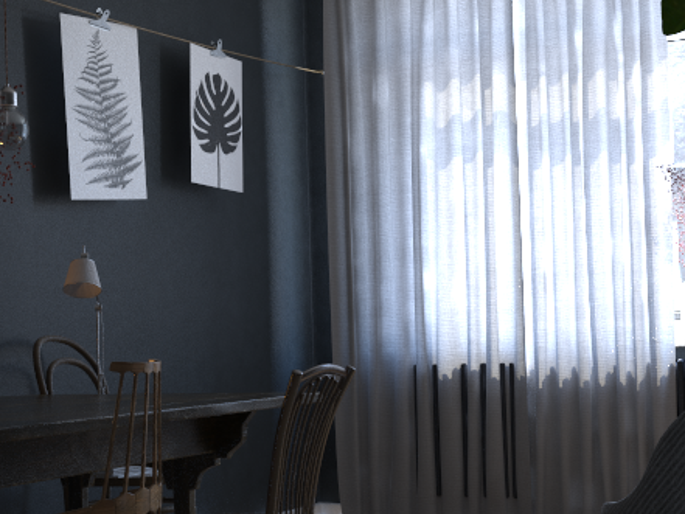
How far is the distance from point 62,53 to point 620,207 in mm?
2378

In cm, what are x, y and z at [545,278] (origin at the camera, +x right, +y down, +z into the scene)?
(88, 10, 596)

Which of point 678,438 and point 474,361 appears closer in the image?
point 678,438

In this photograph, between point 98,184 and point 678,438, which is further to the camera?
point 98,184

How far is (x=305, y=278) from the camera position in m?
6.64

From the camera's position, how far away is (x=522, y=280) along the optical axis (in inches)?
236

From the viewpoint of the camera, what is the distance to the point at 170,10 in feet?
18.8

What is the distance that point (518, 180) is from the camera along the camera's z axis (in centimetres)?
601

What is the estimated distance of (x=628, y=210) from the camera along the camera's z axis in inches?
228

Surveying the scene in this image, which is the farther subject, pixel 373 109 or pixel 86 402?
pixel 373 109

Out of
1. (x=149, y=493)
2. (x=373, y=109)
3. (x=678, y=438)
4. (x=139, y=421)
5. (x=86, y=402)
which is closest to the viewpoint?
(x=678, y=438)

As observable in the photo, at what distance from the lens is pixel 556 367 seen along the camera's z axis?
5894 mm

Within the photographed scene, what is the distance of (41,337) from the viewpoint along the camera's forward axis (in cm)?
472

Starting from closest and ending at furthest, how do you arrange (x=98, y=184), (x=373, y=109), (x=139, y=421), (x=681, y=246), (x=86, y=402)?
1. (x=139, y=421)
2. (x=86, y=402)
3. (x=98, y=184)
4. (x=681, y=246)
5. (x=373, y=109)

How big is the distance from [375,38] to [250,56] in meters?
0.66

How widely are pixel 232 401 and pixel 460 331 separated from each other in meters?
2.65

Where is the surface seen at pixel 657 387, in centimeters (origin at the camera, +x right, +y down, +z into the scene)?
(131, 54, 568)

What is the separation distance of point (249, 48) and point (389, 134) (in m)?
0.74

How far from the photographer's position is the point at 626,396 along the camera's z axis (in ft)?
18.9

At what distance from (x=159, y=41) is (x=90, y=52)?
607mm

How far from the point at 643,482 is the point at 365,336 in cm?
408

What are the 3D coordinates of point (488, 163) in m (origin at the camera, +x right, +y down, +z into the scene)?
(0.64, -0.41, 6.09)

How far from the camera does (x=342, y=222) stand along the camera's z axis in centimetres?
643
